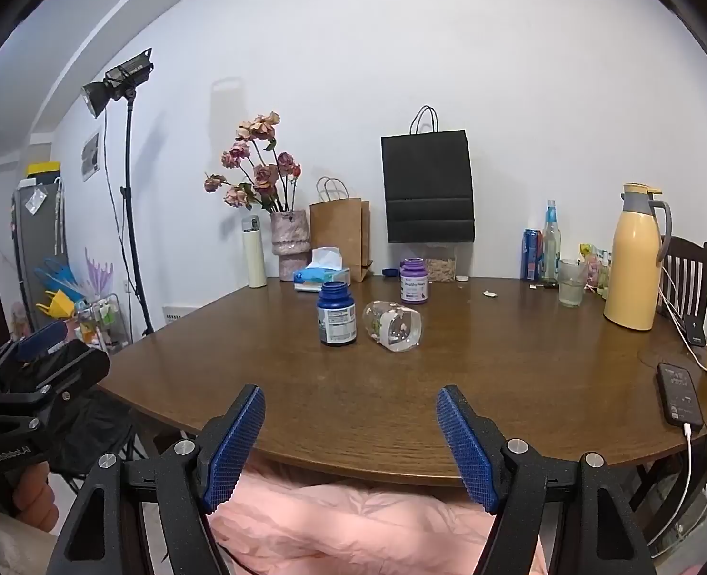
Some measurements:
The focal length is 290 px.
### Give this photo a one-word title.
Tabletop

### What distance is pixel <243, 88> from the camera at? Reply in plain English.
From the viewpoint of this photo, pixel <243, 88> is 94 cm away.

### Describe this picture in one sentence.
A gripper with blue-padded jaws faces a dark wooden table against a white wall, with bottles, a clear container lying on its side, paper bags, a vase of flowers and a yellow jug on it.

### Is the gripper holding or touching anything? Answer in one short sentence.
No, its open jaws aren't holding anything.

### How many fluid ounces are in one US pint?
16 fluid ounces

